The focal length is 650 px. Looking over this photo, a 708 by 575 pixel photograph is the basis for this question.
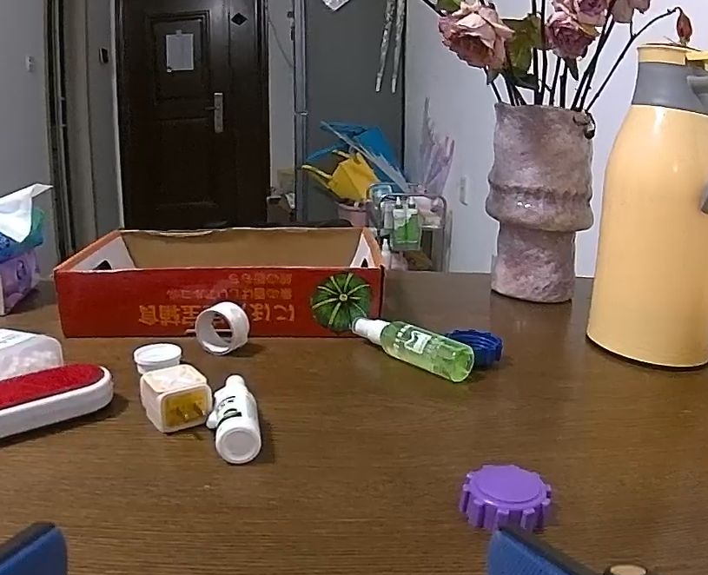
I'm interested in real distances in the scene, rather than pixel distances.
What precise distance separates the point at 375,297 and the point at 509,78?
1.034 feet

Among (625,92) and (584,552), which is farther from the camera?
(625,92)

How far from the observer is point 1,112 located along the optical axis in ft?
9.120

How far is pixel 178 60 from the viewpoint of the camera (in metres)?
4.706

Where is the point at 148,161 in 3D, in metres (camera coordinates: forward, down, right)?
(4.864, -1.020, -1.589)

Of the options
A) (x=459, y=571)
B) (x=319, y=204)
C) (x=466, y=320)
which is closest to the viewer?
(x=459, y=571)

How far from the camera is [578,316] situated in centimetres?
73.9

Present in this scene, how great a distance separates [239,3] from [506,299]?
4570 mm

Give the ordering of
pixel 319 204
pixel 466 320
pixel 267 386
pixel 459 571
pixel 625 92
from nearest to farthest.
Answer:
pixel 459 571 < pixel 267 386 < pixel 466 320 < pixel 625 92 < pixel 319 204

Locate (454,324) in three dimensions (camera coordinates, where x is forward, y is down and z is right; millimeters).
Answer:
(695, 38, 109)

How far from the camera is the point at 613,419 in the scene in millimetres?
486

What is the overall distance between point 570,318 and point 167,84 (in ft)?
15.217

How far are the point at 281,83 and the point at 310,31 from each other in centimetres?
177.5

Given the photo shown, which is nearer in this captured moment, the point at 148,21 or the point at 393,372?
the point at 393,372

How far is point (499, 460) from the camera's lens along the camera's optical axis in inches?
16.52

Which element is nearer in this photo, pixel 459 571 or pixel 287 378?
pixel 459 571

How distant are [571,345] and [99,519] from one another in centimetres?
49.2

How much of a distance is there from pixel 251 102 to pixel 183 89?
53.7cm

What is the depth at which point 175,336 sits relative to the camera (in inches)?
24.70

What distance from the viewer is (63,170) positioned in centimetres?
386.0

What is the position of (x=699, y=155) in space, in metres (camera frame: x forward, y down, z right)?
(0.544, -0.133, 0.329)

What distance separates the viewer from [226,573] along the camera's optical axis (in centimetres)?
29.7

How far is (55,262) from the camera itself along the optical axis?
3.541 meters
